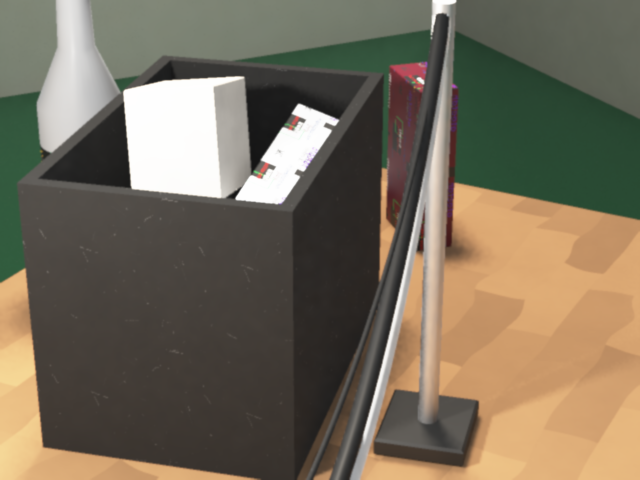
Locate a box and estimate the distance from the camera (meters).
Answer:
(189,136), 1.052 meters

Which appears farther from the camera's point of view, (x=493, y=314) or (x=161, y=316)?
(x=493, y=314)

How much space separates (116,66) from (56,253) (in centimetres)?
373.3

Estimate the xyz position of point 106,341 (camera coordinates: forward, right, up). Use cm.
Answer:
(103.3, -15.5, -7.4)

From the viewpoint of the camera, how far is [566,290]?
4.356ft

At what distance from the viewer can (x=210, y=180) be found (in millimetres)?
1055

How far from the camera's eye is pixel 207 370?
102.1 centimetres

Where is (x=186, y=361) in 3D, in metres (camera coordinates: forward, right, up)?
(1.023, -0.096, -0.088)

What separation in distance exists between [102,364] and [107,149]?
183mm

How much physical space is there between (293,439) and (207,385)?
0.074 meters

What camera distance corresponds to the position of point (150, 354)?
1028mm

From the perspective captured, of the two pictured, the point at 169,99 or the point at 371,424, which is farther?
the point at 169,99

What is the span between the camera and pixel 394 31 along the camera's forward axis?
5.129 metres

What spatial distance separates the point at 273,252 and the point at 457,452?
8.71 inches

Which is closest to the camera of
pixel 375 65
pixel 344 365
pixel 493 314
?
pixel 344 365

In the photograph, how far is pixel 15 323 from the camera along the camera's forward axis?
1268 mm

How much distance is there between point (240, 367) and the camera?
1013 millimetres

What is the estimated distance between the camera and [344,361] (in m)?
1.179
